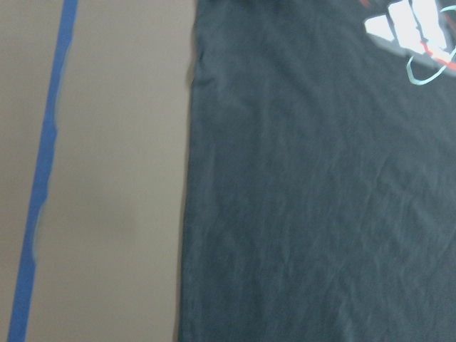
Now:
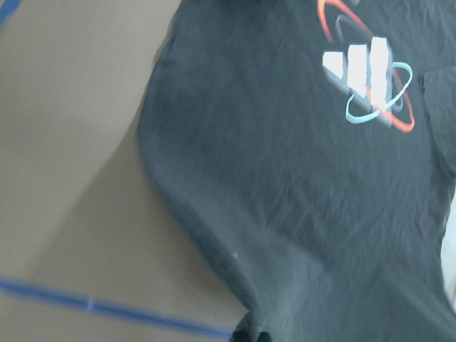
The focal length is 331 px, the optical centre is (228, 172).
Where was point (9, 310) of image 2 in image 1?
out of view
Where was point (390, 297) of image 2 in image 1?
out of view
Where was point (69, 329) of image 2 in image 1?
out of view
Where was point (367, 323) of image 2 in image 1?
out of view
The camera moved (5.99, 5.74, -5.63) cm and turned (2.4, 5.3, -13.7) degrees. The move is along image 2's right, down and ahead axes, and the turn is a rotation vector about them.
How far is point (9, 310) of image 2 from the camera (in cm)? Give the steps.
Same point in image 1: out of view, so can't triangulate
Depth ≈ 26.4 cm
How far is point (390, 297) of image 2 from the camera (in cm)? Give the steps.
Same point in image 1: out of view, so can't triangulate
Depth ≈ 46.7 cm
